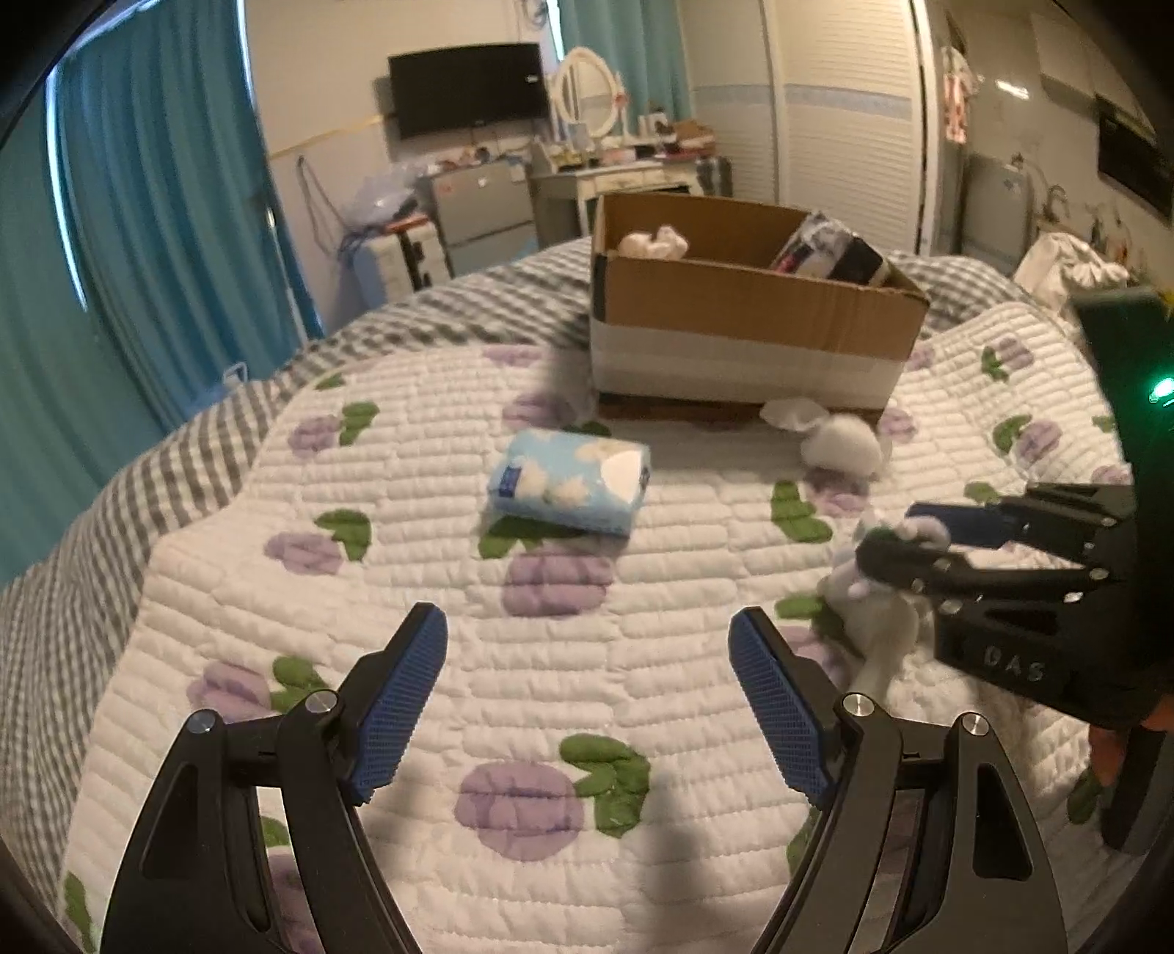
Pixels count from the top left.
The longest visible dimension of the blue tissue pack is 7 cm.
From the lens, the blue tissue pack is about 22 cm away.
